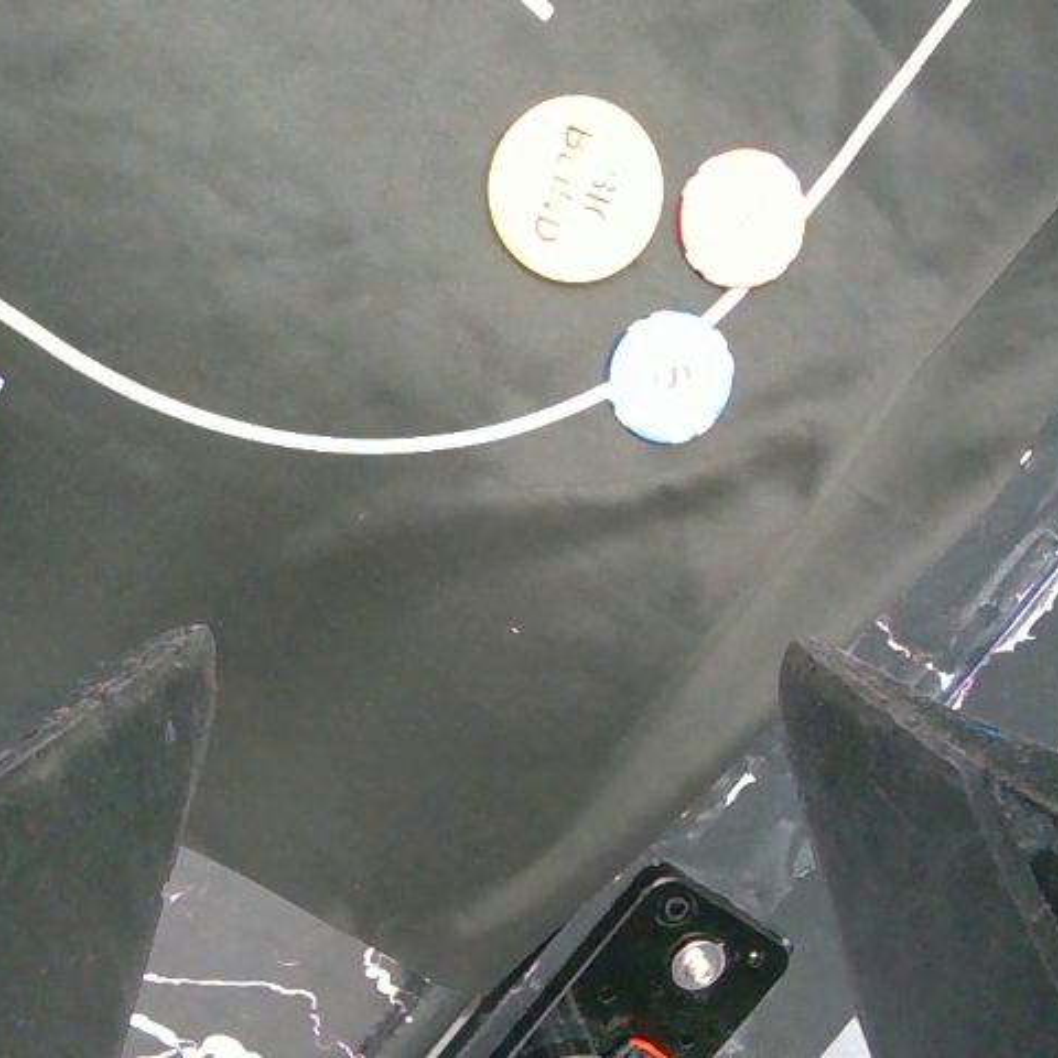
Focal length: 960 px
Tell me the width of the yellow disc seen at (574, 186) in the real world.
A. 8 cm
B. 12 cm
C. 5 cm
-> C
How wide does the chip seen at (741, 197) measure? [centimetres] Roughly is fine.
-> 4 cm
